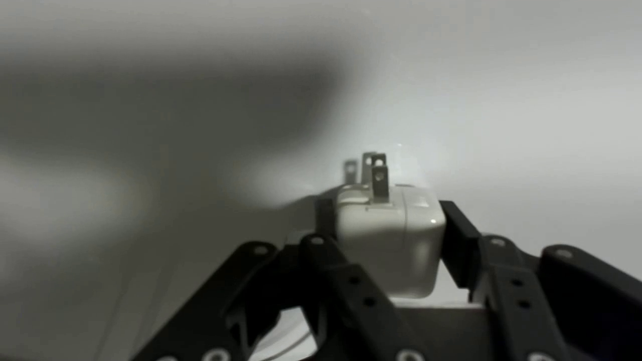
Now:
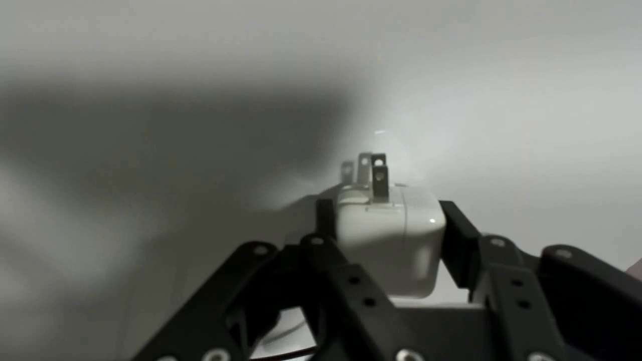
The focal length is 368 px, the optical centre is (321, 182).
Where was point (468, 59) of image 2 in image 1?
[540, 191]
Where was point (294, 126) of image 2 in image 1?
hidden
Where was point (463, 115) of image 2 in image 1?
[523, 230]
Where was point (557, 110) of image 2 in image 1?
[596, 239]
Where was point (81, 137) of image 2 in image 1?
[220, 193]
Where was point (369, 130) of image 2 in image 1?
hidden
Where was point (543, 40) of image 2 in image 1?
[600, 188]
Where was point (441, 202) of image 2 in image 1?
on the gripper
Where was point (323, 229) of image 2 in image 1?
on the gripper
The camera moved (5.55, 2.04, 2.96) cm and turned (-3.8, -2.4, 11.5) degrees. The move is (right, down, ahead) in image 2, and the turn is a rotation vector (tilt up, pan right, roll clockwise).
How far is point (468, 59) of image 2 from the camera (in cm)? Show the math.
In image 1: (540, 191)
Lens distortion: small
Without the rotation = (540, 191) rotated by (3.8, 2.4, -11.5) degrees = (557, 120)
Shift in x = 557 - 468 = 89 px
Pixels from centre = 557 - 321 = 236 px
Depth = (focal length * move right - pixels from centre * move ahead) / shift = (368 * 5.55 - 236 * 2.96) / 89 = (2042.4 - 698.56) / 89 = 1343.84 / 89 = 15.1 cm
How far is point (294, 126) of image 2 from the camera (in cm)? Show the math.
In image 1: hidden, so can't triangulate
Depth: about 15.8 cm
